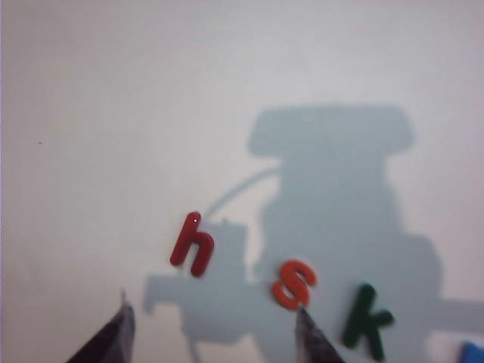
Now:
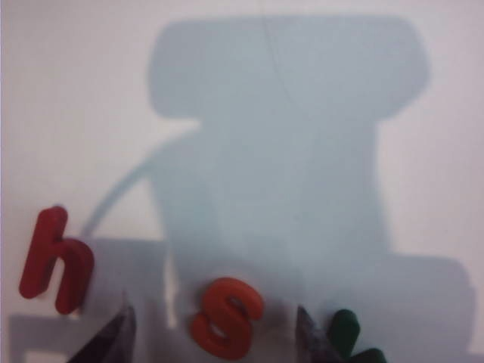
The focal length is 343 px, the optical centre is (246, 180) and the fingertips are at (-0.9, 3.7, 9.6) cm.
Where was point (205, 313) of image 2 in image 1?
[281, 281]
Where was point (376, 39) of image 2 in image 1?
[381, 120]
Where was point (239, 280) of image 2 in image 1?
[302, 262]
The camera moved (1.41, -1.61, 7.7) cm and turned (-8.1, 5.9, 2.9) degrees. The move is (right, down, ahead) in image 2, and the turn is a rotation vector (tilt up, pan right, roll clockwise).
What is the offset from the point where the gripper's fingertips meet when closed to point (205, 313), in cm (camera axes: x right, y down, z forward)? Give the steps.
In image 1: (281, 281)
Lens distortion: small
Corrected for the turn = (281, 281) rotated by (8.1, -5.9, -2.9) degrees = (249, 229)
Parallax in y = 229 - 313 = -84 px
Pixels from centre = 229 - 180 = 49 px
Depth = (focal length * move down - pixels from centre * move ahead) / parallax = (343 * (-1.61) - 49 * 7.7) / (-84) = (-552.23 - 377.3) / (-84) = -929.53 / (-84) = 11.1 cm
Right of the camera = (x - centre x) * depth / focal length = (205 - 246) * 11.1 / 343 = -1.3 cm
Down from the camera = (y - centre y) * depth / focal length = (313 - 180) * 11.1 / 343 = 4.3 cm
Offset = (right, down, depth) - fingertips = (-1.3, 4.3, 11.1) - (-0.9, 3.7, 9.6) = (-0.4, 0.6, 1.5) cm
Between the fingers? maybe
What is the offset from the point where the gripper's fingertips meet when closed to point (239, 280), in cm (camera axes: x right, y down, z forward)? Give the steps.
In image 1: (302, 262)
Lens distortion: small
Corrected for the turn = (302, 262) rotated by (8.1, -5.9, -2.9) degrees = (268, 209)
Parallax in y = 209 - 280 = -71 px
Pixels from centre = 209 - 180 = 29 px
Depth = (focal length * move down - pixels from centre * move ahead) / parallax = (343 * (-1.61) - 29 * 7.7) / (-71) = (-552.23 - 223.3) / (-71) = -775.53 / (-71) = 10.9 cm
Right of the camera = (x - centre x) * depth / focal length = (239 - 246) * 10.9 / 343 = -0.2 cm
Down from the camera = (y - centre y) * depth / focal length = (280 - 180) * 10.9 / 343 = 3.2 cm
Offset = (right, down, depth) - fingertips = (-0.2, 3.2, 10.9) - (-0.9, 3.7, 9.6) = (0.7, -0.5, 1.3) cm
Between the fingers? maybe
